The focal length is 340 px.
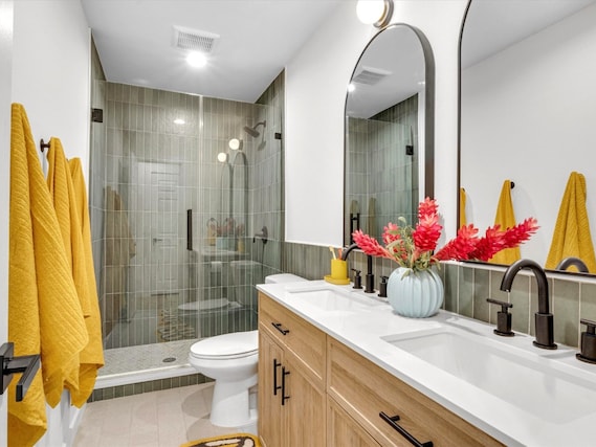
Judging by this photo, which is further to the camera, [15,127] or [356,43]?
[356,43]

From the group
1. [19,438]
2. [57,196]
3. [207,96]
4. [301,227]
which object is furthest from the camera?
[207,96]

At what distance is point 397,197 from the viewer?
5.44 feet

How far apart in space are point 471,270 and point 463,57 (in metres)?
0.80

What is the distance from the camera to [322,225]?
231 centimetres

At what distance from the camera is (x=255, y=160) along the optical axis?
307 cm

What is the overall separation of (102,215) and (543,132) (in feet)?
9.29

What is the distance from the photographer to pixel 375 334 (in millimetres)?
1044

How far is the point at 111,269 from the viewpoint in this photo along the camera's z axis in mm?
2804

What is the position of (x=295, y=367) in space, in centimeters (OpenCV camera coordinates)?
(-1, 59, 139)

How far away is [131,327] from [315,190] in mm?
1927

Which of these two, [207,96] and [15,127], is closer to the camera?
[15,127]

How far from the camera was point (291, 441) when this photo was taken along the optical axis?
142 centimetres

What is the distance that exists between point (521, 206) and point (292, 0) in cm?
180

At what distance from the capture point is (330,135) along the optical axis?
221 centimetres

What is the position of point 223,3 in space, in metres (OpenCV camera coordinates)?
(-0.46, -1.37, 2.13)

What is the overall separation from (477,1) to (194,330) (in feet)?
9.52

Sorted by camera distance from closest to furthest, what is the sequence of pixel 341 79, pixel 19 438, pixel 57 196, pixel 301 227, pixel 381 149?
pixel 19 438 → pixel 57 196 → pixel 381 149 → pixel 341 79 → pixel 301 227

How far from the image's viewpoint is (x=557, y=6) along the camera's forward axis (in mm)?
1014

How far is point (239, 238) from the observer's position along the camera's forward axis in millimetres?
3039

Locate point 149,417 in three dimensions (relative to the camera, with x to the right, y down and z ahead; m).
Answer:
(-0.97, 1.26, 2.22)

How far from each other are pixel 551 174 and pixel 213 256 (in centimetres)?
253

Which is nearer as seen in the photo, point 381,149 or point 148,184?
point 381,149
